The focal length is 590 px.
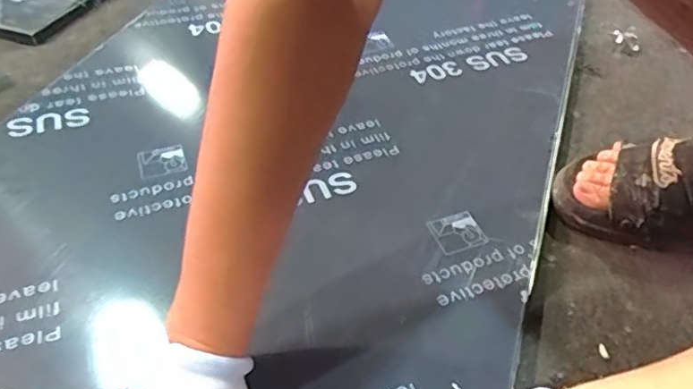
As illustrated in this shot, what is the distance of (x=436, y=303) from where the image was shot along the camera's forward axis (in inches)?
18.41

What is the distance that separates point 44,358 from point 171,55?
414mm

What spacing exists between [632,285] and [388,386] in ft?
0.810

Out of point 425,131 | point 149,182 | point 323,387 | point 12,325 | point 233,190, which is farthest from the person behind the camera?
point 425,131

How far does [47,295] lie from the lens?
0.481 m

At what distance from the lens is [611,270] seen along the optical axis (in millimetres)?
514

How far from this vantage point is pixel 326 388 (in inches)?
16.18

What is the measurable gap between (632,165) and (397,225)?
22.7 cm

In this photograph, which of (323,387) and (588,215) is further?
(588,215)

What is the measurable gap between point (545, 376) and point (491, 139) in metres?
0.272

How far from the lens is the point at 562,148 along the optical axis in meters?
0.615

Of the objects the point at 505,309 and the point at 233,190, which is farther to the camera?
the point at 505,309

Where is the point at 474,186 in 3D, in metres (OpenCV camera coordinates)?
(0.128, -0.007, 0.572)

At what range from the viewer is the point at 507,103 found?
67.4 centimetres

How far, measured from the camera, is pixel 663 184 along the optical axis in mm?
502

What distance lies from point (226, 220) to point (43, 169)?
31.7 cm

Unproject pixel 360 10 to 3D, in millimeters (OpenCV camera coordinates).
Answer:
(9, -104, 339)

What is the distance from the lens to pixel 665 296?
0.495 metres

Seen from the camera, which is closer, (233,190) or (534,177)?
(233,190)

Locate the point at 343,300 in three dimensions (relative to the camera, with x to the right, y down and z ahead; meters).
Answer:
(-0.001, 0.086, 0.469)

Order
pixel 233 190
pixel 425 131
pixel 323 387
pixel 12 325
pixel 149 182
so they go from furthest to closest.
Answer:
pixel 425 131 > pixel 149 182 > pixel 12 325 > pixel 323 387 > pixel 233 190

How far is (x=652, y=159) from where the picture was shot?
524 millimetres

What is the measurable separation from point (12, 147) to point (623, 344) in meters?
0.603
